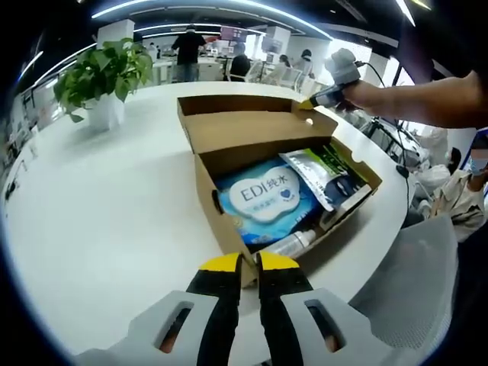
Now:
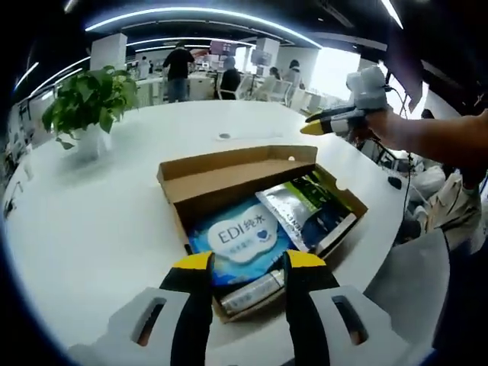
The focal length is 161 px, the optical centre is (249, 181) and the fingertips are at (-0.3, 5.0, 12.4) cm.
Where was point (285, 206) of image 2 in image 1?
[307, 168]
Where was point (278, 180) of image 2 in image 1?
[299, 145]
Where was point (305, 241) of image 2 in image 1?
[328, 200]
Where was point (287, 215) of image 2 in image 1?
[310, 176]
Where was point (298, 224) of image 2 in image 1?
[321, 185]
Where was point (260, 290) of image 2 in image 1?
[284, 252]
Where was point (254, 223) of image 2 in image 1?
[277, 183]
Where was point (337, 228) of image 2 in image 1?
[355, 194]
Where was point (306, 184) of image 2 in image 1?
[324, 154]
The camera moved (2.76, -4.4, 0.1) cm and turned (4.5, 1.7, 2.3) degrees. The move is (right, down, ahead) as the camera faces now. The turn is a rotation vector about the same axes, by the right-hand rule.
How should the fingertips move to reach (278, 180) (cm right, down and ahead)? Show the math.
Same point in image 1: (299, 145)
Lens distortion: small
Corrected for the turn = (299, 145) rotated by (-4.5, -1.7, -2.3) degrees = (292, 156)
Shift in y = 156 - 180 = -24 px
Pixels from centre = 156 - 181 = -25 px
Depth = (focal length · move down - pixels from centre · move ahead) / shift = (161 · (-4.4) - (-25) · 0.1) / (-24) = (-708.4 - (-2.5)) / (-24) = -705.9 / (-24) = 29.4 cm
Right of the camera = (x - centre x) · depth / focal length = (278 - 249) · 29.4 / 161 = 5.3 cm
Down from the camera = (y - centre y) · depth / focal length = (180 - 181) · 29.4 / 161 = -0.2 cm
From the fingertips = (right, down, depth) - fingertips = (5.3, -0.2, 29.4) - (-0.3, 5.0, 12.4) = (5.6, -5.2, 17.0) cm
Between the fingers? no
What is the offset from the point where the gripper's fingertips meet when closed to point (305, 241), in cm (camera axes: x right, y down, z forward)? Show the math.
Same point in image 1: (328, 200)
Lens distortion: too large to triangulate
Depth by eye ≈ 20.2 cm
Right of the camera ≈ 7.6 cm
Down from the camera ≈ 8.2 cm
From the fingertips = (right, down, depth) - fingertips = (7.6, 8.2, 20.2) - (-0.3, 5.0, 12.4) = (7.9, 3.2, 7.8) cm
Between the fingers? no
